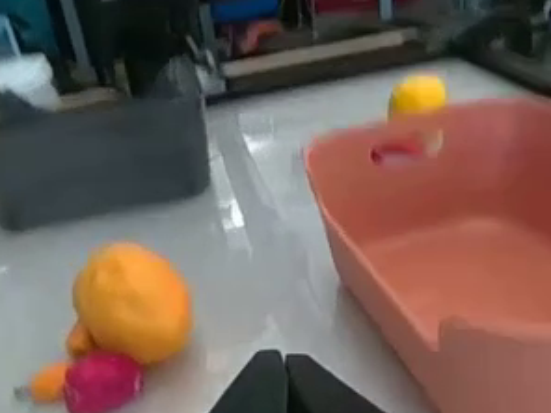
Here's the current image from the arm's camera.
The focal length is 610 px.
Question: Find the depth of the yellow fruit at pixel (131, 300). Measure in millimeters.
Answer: 305 mm

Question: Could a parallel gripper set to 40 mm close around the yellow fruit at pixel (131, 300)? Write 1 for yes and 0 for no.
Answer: 0

